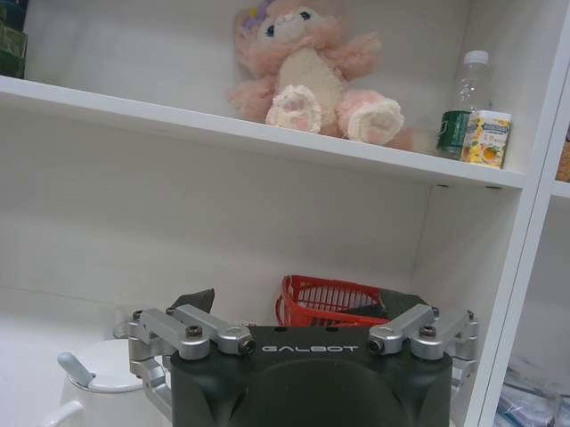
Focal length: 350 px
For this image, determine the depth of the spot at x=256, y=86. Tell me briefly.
The estimated depth of the spot at x=256, y=86 from the camera is 54.4 cm.
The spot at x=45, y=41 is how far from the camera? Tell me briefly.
Looking through the camera, the spot at x=45, y=41 is about 60.1 cm away.
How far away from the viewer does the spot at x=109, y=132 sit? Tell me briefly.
The estimated depth of the spot at x=109, y=132 from the camera is 62.1 cm.
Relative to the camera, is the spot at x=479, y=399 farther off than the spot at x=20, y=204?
no
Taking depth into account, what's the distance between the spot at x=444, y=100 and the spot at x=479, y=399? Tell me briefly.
Measured in 3D, the distance from the spot at x=444, y=100 to the spot at x=479, y=399 is 49.5 cm.
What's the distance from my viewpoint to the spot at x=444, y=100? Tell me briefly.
Measured from the camera, the spot at x=444, y=100 is 64.2 cm away.
